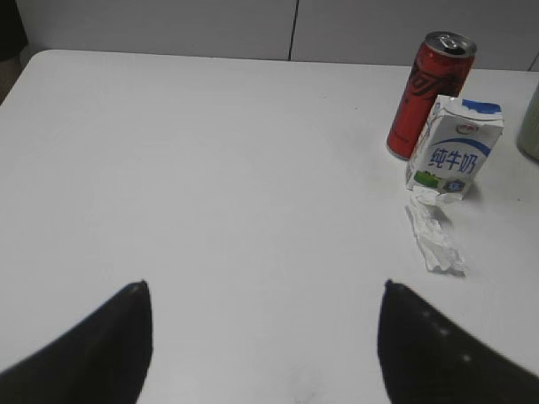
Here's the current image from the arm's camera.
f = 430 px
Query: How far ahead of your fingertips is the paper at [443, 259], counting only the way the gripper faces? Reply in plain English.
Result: About 27.1 centimeters along the axis.
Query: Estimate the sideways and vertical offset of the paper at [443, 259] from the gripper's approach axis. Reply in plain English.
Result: You'd move 17.6 centimeters right and 13.2 centimeters down.
